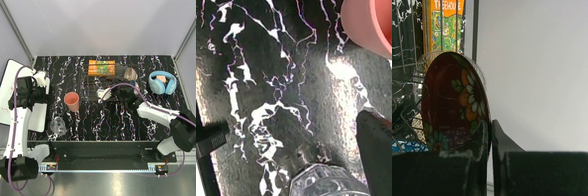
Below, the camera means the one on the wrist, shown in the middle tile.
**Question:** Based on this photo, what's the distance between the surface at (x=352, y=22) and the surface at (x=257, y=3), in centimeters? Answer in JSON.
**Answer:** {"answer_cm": 8.8}

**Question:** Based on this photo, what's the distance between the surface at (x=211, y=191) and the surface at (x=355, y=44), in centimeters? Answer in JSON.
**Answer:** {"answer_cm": 18.2}

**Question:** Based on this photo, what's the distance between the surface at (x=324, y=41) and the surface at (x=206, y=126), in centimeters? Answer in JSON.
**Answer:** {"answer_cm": 13.0}

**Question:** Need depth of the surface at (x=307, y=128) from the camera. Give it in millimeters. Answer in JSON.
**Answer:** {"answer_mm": 356}

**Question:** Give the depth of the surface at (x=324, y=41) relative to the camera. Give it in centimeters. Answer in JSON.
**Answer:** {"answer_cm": 34.6}

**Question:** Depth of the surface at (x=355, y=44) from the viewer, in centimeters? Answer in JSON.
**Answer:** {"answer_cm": 35.0}

